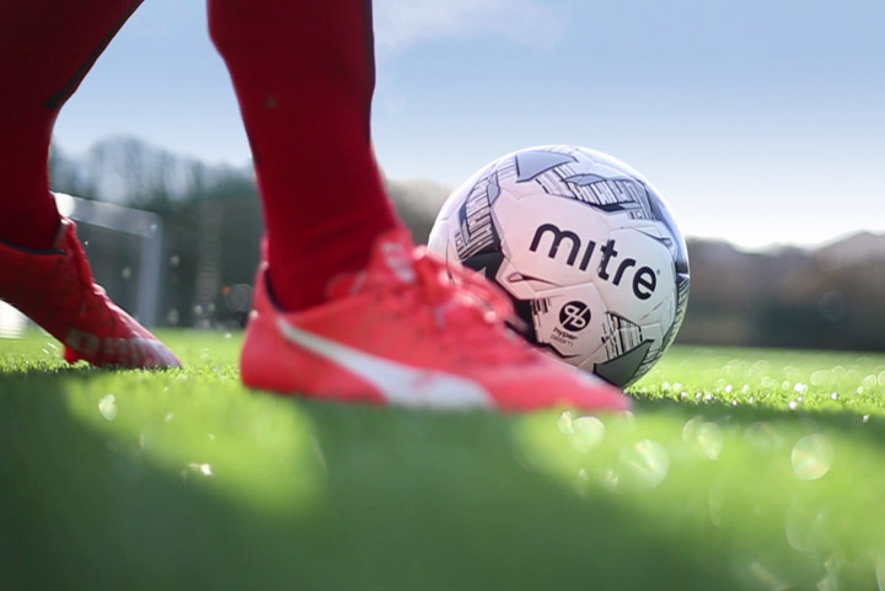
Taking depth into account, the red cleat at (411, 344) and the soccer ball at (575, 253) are 392 mm apart.
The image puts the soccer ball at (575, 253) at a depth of 1108 mm.
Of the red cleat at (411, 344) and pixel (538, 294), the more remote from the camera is pixel (538, 294).
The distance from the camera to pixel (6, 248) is 1042 mm.
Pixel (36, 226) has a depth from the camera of 1066 mm.
